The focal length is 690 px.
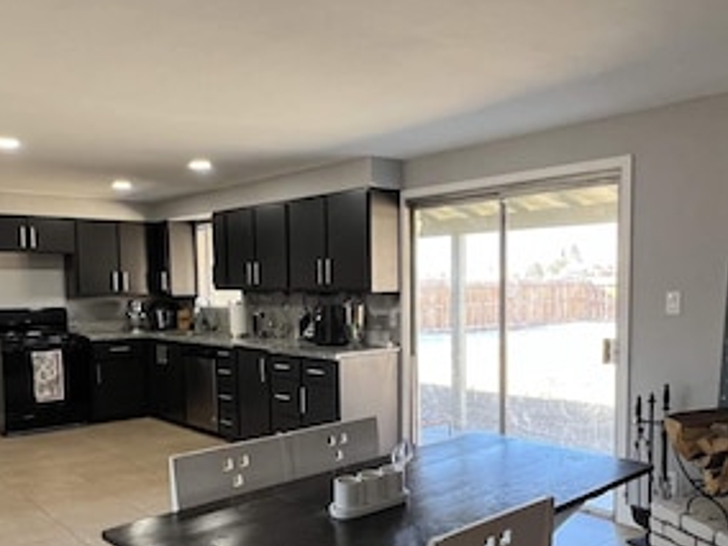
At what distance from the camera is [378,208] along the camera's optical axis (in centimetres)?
512

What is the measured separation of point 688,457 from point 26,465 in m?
4.80

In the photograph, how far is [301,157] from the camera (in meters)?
5.18

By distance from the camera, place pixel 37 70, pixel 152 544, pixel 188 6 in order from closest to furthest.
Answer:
pixel 152 544
pixel 188 6
pixel 37 70

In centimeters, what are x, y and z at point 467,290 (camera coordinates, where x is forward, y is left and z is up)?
(489, -76, -15)

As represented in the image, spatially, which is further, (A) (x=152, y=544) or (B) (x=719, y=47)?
(B) (x=719, y=47)

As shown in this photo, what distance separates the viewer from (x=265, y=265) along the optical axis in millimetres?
6018

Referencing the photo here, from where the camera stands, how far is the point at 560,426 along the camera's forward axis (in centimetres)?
428

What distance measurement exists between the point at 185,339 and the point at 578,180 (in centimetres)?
411

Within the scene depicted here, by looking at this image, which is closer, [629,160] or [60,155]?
[629,160]

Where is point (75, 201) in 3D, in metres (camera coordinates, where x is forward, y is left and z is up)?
(7.31, 2.90, 0.68)

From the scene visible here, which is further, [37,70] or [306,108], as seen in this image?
[306,108]

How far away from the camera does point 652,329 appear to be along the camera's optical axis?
11.8ft

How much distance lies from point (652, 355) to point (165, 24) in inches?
110

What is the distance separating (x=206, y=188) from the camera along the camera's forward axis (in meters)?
6.71

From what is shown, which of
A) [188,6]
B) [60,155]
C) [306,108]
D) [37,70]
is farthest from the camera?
[60,155]

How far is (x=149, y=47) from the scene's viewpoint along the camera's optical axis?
2.77 metres

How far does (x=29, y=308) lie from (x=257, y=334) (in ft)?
7.66

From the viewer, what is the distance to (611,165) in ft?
12.5

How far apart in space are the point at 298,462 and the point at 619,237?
89.8 inches

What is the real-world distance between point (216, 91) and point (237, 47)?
64cm

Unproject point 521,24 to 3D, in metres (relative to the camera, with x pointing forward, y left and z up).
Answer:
(2.48, -0.56, 0.85)

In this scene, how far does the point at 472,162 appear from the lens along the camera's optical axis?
467 cm
